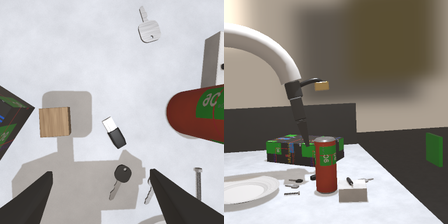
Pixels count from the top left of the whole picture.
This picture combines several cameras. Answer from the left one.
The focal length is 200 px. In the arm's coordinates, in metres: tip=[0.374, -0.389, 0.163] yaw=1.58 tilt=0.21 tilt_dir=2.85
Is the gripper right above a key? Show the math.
Key: at (120, 178)
Where the gripper would land: (95, 149)
Error right in the picture ≈ 0.030 m
Error up in the picture ≈ -0.034 m
Picture right, in the arm's axes = (cos(yaw), sin(yaw)) = (cos(1.58), sin(1.58)) = (-0.009, 1.000)
Picture up, in the arm's axes = (-sin(yaw), cos(yaw)) = (-1.000, -0.009)
Move = error right * picture right + error up * picture up = 0.030 * (-0.009, 1.000) + (-0.034) * (-1.000, -0.009) = (0.034, 0.030) m
Goal = tip + move = (0.374, -0.389) + (0.034, 0.030) = (0.408, -0.359) m
Length of the move = sqrt(0.034^2 + 0.030^2) = 0.045 m
Lined up (within 0.02 m)? 0.045 >= 0.02, so no
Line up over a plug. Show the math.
Plug: at (114, 133)
Where the gripper would land: (95, 149)
Error right in the picture ≈ 0.022 m
Error up in the picture ≈ 0.021 m
Picture right, in the arm's axes = (cos(yaw), sin(yaw)) = (cos(1.58), sin(1.58)) = (-0.009, 1.000)
Picture up, in the arm's axes = (-sin(yaw), cos(yaw)) = (-1.000, -0.009)
Move = error right * picture right + error up * picture up = 0.022 * (-0.009, 1.000) + 0.021 * (-1.000, -0.009) = (-0.021, 0.022) m
Goal = tip + move = (0.374, -0.389) + (-0.021, 0.022) = (0.353, -0.367) m
Length of the move = sqrt((-0.021)^2 + 0.022^2) = 0.030 m
Lined up to begin with (within 0.02 m)? 0.030 >= 0.02, so no
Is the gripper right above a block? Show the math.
Block: at (55, 121)
Where the gripper would land: (95, 149)
Error right in the picture ≈ -0.043 m
Error up in the picture ≈ 0.036 m
Picture right, in the arm's axes = (cos(yaw), sin(yaw)) = (cos(1.58), sin(1.58)) = (-0.009, 1.000)
Picture up, in the arm's axes = (-sin(yaw), cos(yaw)) = (-1.000, -0.009)
Move = error right * picture right + error up * picture up = -0.043 * (-0.009, 1.000) + 0.036 * (-1.000, -0.009) = (-0.036, -0.043) m
Goal = tip + move = (0.374, -0.389) + (-0.036, -0.043) = (0.338, -0.432) m
Length of the move = sqrt((-0.036)^2 + (-0.043)^2) = 0.056 m
Lined up (within 0.02 m)? 0.056 >= 0.02, so no
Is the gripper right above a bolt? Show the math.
Bolt: at (198, 183)
Where the gripper would land: (95, 149)
Error right in the picture ≈ 0.124 m
Error up in the picture ≈ -0.043 m
Picture right, in the arm's axes = (cos(yaw), sin(yaw)) = (cos(1.58), sin(1.58)) = (-0.009, 1.000)
Picture up, in the arm's axes = (-sin(yaw), cos(yaw)) = (-1.000, -0.009)
Move = error right * picture right + error up * picture up = 0.124 * (-0.009, 1.000) + (-0.043) * (-1.000, -0.009) = (0.042, 0.124) m
Goal = tip + move = (0.374, -0.389) + (0.042, 0.124) = (0.416, -0.265) m
Length of the move = sqrt(0.042^2 + 0.124^2) = 0.131 m
Lined up (within 0.02 m)? 0.131 >= 0.02, so no
